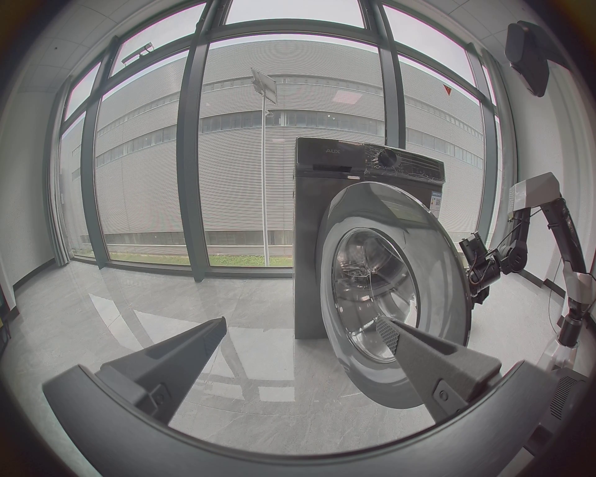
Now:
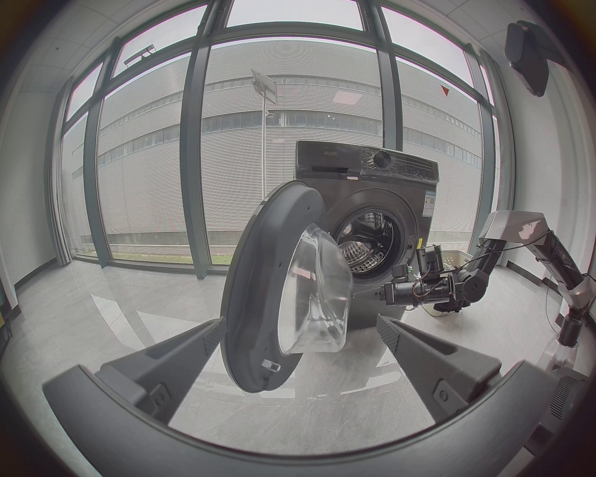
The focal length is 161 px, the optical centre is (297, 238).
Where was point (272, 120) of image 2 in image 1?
[271, 120]
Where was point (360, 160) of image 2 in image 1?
[364, 159]
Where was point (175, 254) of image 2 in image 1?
[175, 254]
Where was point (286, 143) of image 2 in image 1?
[286, 142]
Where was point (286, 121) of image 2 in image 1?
[285, 121]
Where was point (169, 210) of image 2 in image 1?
[166, 210]
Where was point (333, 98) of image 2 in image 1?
[334, 98]
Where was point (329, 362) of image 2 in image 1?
[330, 370]
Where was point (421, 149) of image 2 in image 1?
[421, 149]
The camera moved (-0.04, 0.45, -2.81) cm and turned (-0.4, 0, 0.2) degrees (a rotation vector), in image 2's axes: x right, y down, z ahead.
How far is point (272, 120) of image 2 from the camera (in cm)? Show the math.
Same point in image 1: (271, 120)
Lens distortion: too large to triangulate
Depth ≈ 96.0 cm
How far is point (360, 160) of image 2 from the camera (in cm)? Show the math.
Same point in image 1: (364, 159)
Lens distortion: too large to triangulate
Depth ≈ 47.2 cm
